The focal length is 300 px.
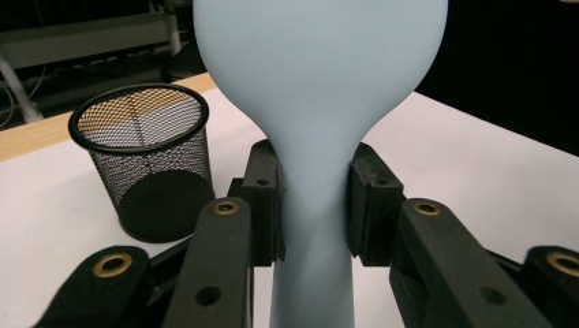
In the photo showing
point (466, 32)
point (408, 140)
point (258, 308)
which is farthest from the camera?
point (466, 32)

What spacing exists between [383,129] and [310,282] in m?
0.337

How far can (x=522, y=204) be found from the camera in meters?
0.309

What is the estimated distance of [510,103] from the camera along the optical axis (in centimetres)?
61.4

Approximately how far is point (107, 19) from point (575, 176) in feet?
5.780

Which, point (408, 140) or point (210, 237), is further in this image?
point (408, 140)

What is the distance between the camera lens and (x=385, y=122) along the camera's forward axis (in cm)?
41.0

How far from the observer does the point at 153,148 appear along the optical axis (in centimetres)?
17.7

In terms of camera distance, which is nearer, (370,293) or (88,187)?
(370,293)

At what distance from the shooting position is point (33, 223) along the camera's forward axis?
244 millimetres

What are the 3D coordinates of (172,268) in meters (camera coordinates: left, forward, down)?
(0.027, 0.069, 0.024)

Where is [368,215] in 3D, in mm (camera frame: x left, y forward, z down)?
(-21, 80, 14)

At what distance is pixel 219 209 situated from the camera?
2.81 inches

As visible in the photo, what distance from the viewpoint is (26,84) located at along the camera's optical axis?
4.994ft

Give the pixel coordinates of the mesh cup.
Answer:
[146,160]

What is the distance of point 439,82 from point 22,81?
193.8cm

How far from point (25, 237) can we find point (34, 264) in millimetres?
32

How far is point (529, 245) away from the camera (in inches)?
10.58
